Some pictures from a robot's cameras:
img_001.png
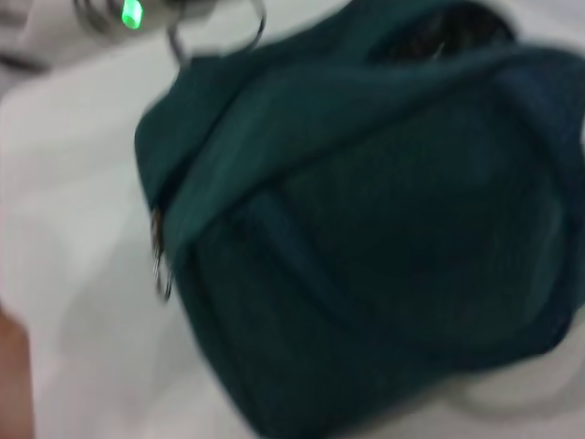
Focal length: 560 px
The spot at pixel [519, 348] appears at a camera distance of three hundred eight millimetres.
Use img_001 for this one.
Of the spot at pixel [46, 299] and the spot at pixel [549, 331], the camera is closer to the spot at pixel [549, 331].
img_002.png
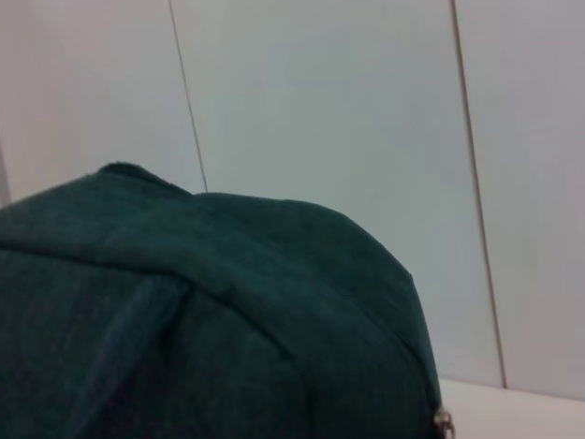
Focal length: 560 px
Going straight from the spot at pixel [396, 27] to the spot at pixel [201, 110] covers three hundred five millimetres.
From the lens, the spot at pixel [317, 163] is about six hundred twenty-four millimetres away.
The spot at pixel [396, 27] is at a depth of five hundred twenty-eight millimetres.
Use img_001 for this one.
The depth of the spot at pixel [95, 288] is four hundred seventy-eight millimetres.
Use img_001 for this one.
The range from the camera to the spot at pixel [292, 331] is two hundred eighty millimetres.
